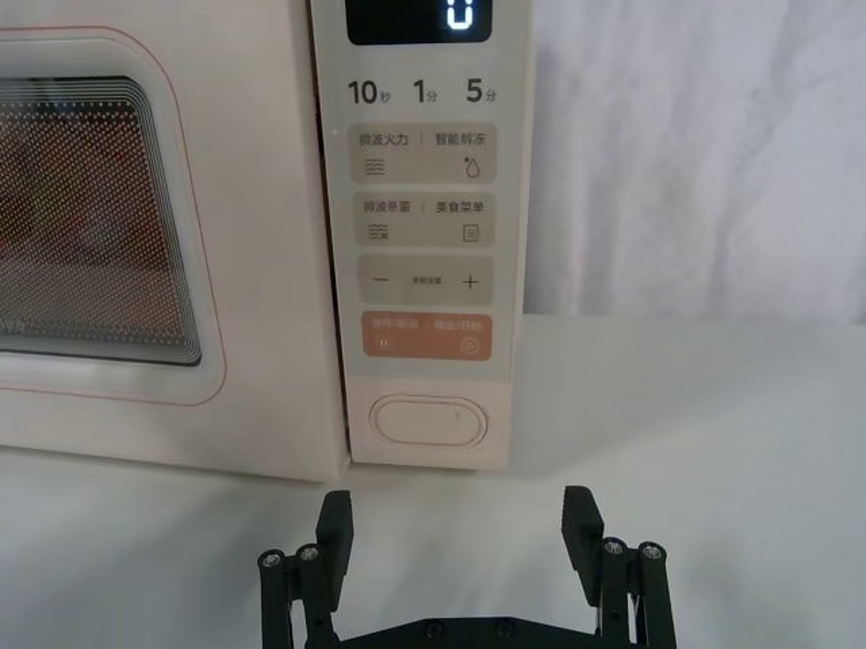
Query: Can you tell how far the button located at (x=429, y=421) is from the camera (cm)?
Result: Its depth is about 26.0 cm.
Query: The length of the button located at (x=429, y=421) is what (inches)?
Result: About 2.2 in, I think.
